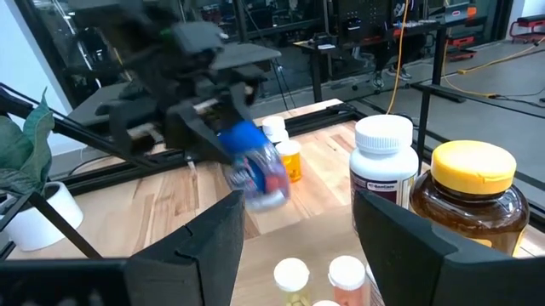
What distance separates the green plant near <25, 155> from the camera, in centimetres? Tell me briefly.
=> Depth: 41.0 centimeters.
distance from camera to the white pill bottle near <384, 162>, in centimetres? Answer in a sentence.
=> I'd estimate 24.4 centimeters.
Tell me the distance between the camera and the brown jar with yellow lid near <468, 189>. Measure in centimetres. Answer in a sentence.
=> I'd estimate 16.7 centimeters.
